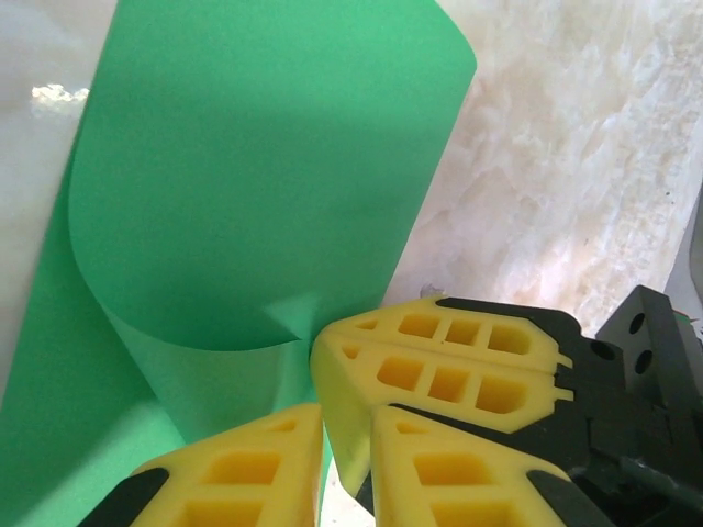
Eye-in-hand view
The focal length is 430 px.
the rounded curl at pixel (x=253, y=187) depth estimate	0.099 m
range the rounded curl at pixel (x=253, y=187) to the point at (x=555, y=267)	0.194 m
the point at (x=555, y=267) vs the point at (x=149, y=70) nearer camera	the point at (x=149, y=70)
